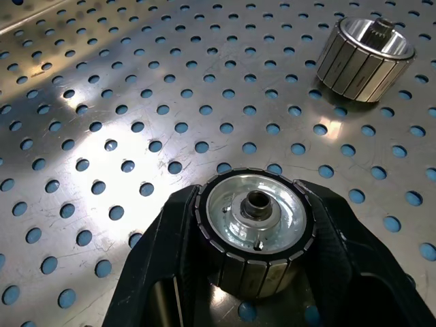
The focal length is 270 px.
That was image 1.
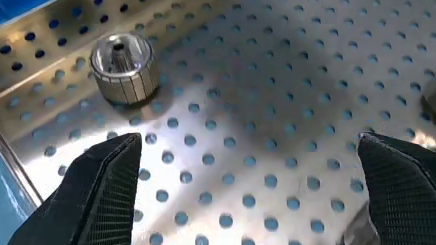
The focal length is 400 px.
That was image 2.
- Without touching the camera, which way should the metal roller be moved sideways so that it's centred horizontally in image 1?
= left
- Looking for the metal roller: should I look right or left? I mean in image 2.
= left
